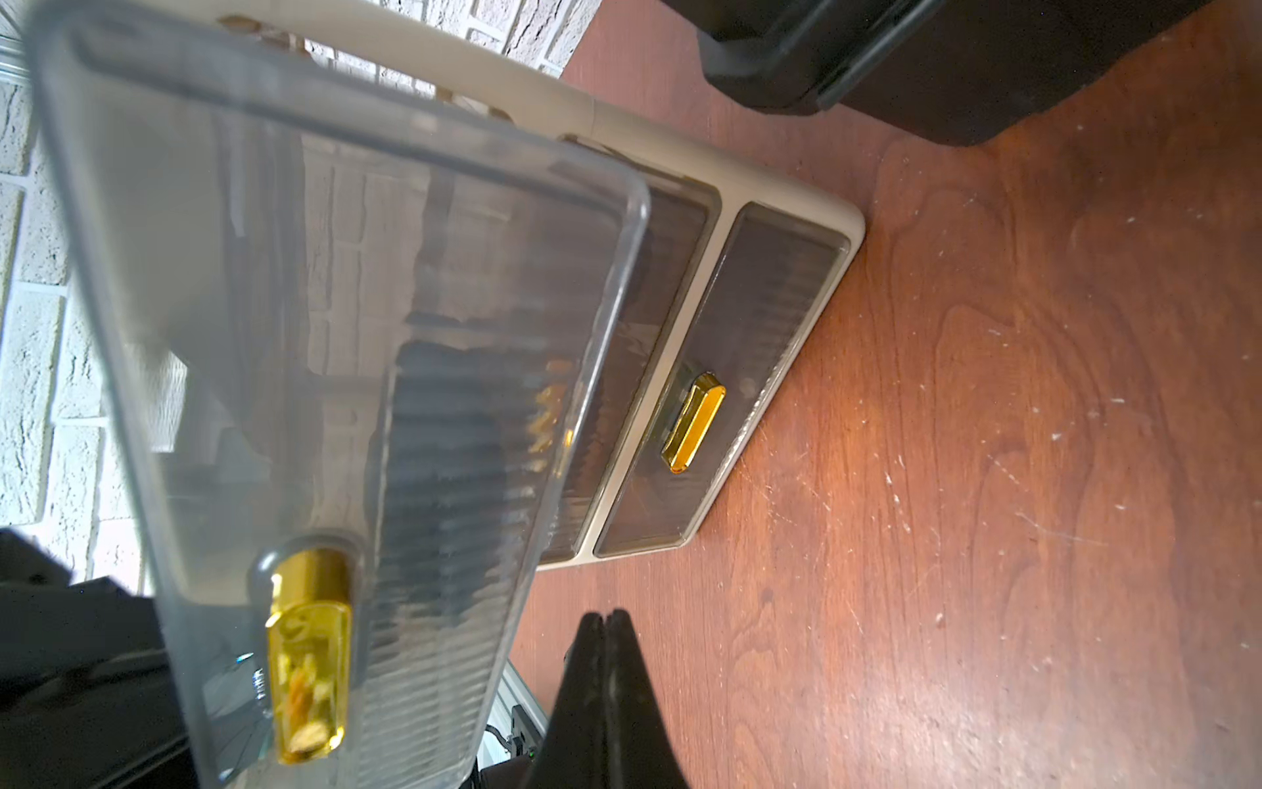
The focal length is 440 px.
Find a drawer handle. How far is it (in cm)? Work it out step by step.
Position in the image: (707, 392)
Endpoints: (670, 468), (714, 377)
Apparent size = √((714 - 670)² + (468 - 377)²) = 101 px
True size ≈ 4.8 cm
Depth = focal length · true size / apparent size = 440 · 4.8 / 101 = 20.9 cm
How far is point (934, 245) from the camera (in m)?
0.171
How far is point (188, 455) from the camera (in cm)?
7.1
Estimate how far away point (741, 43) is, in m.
0.110
